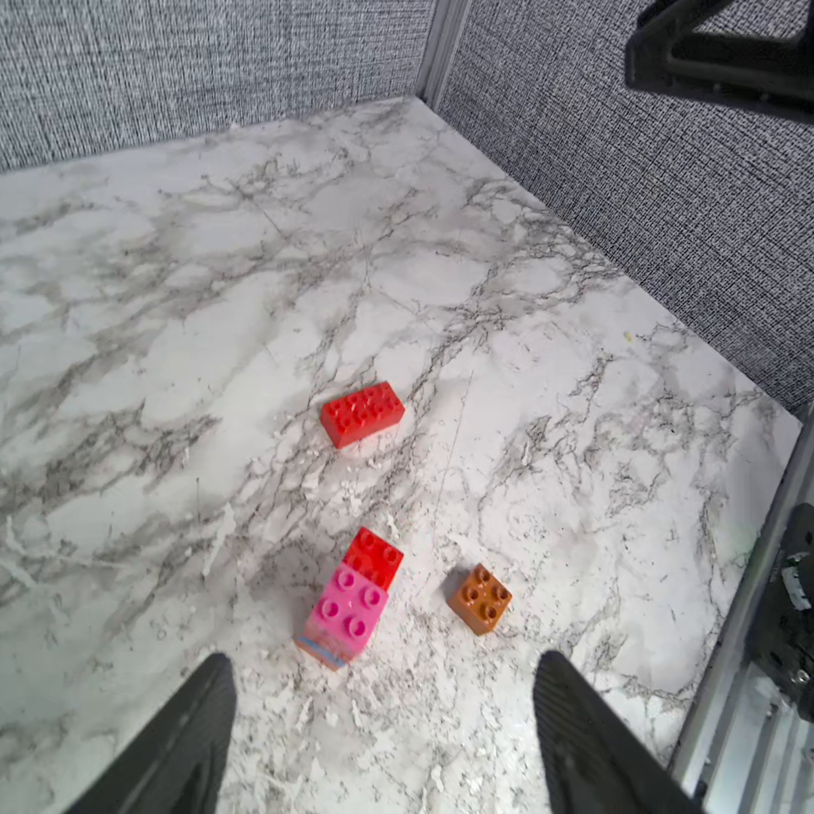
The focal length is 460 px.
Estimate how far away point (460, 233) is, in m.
0.545
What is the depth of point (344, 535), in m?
0.322
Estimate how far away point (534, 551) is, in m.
0.359
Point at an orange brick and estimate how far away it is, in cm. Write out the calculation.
Location: (482, 597)
Opposite edges: (462, 620), (500, 582)
Span in pixels = sqrt((500 - 462)**2 + (620 - 582)**2) = 54 px
Physical span ~ 3.5 cm
Depth = focal length * physical span / span in pixels = 460 * 3.5 / 54 = 29.8 cm
